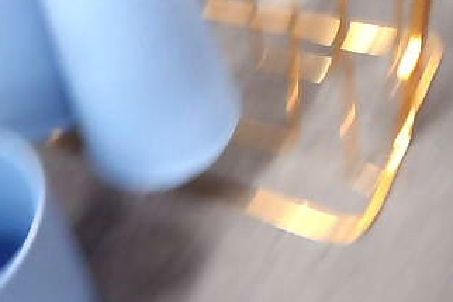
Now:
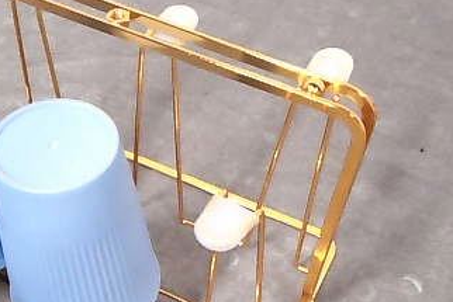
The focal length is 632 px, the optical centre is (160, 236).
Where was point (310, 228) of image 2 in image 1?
[407, 42]
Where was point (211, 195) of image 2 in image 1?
[291, 31]
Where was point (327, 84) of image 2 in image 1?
out of view
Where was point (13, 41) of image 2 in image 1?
out of view
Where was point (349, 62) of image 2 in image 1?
out of view
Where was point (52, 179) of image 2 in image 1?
out of view
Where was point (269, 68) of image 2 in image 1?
out of view
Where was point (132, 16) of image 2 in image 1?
out of view
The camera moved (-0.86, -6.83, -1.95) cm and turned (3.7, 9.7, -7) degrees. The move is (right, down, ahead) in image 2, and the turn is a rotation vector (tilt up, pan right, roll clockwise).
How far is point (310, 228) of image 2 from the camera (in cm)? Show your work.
Match in image 1: (407, 42)
Lens distortion: small
Corrected for the turn = (407, 42) rotated by (-3.7, -9.7, 7) degrees = (305, 117)
Shift in y = 117 - 228 = -111 px
Pixels from centre = 117 - 236 = -119 px
Depth = (focal length * move down - pixels from centre * move ahead) / shift = (632 * (-6.83) - (-119) * (-1.95)) / (-111) = (-4316.56 - 232.05) / (-111) = -4548.61 / (-111) = 41.0 cm
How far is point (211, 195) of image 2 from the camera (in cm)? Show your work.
Match in image 1: (291, 31)
Lens distortion: small
Corrected for the turn = (291, 31) rotated by (-3.7, -9.7, 7) degrees = (202, 90)
Shift in y = 90 - 195 = -105 px
Pixels from centre = 90 - 236 = -146 px
Depth = (focal length * move down - pixels from centre * move ahead) / shift = (632 * (-6.83) - (-146) * (-1.95)) / (-105) = (-4316.56 - 284.7) / (-105) = -4601.26 / (-105) = 43.8 cm
